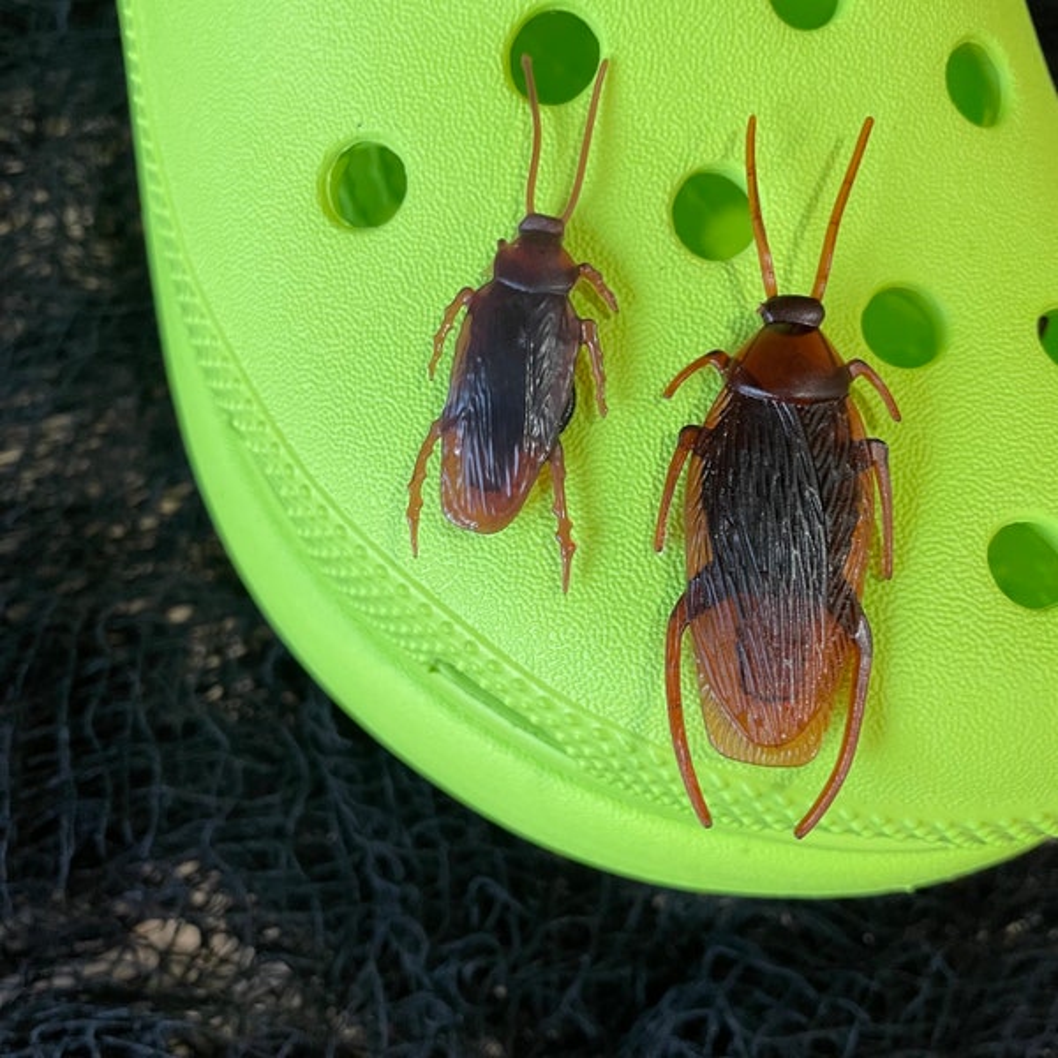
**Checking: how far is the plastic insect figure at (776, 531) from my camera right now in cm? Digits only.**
20.1

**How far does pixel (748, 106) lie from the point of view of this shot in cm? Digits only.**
22.2

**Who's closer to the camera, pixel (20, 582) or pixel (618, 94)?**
pixel (618, 94)

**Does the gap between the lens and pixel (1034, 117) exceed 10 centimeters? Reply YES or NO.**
YES

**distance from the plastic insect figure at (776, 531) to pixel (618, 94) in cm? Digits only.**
6.1

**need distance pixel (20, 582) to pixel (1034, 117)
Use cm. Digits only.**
17.2

